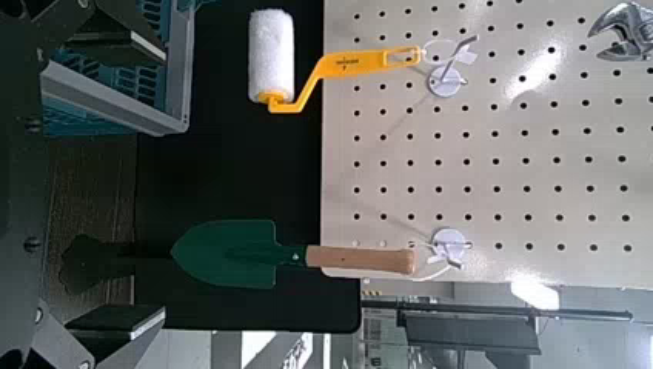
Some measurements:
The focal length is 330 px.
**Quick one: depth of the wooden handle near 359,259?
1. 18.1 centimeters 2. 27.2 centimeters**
2

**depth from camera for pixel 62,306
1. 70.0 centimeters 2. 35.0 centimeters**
2

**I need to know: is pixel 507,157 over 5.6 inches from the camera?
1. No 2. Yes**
2

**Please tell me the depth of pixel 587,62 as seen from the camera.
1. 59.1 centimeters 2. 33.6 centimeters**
2

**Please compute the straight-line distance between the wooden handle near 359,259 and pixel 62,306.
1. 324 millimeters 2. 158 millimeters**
1

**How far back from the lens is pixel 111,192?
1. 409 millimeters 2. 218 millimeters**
1

